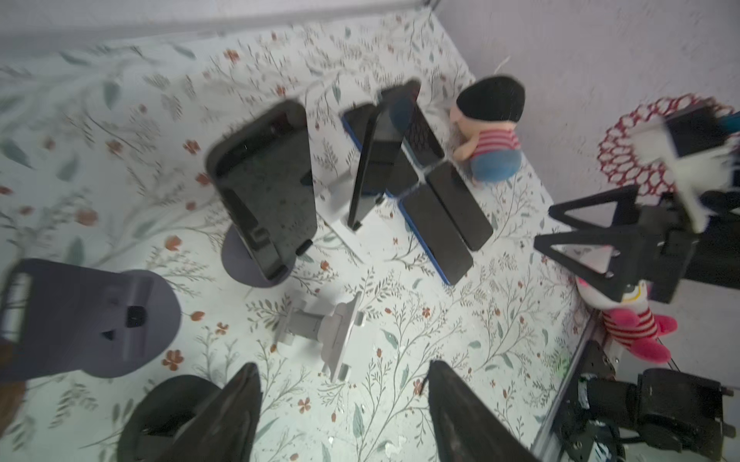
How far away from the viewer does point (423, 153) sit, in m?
Maybe 0.443 m.
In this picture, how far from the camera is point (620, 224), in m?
I'd say 0.284 m.
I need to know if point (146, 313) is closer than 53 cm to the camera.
Yes
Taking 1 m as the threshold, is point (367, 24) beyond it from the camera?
No
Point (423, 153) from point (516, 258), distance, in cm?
Estimated: 25.2 cm.
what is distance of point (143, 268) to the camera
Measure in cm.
About 25.1 cm from the camera.
